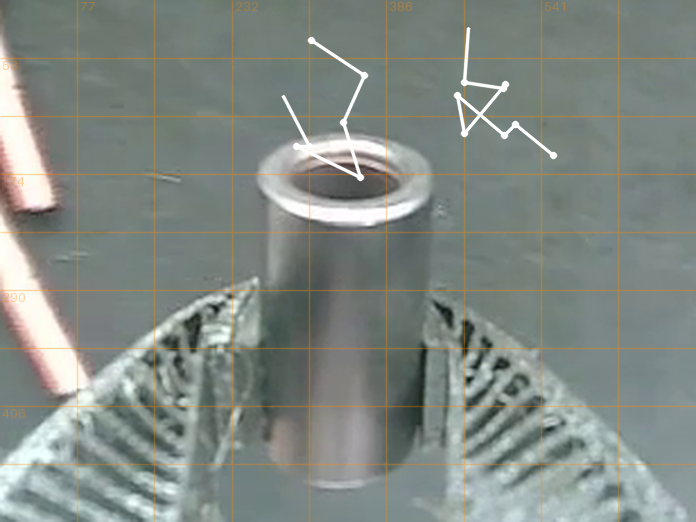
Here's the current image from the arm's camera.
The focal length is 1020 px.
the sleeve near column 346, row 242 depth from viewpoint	11 cm
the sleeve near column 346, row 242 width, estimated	2 cm
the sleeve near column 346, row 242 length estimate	4 cm
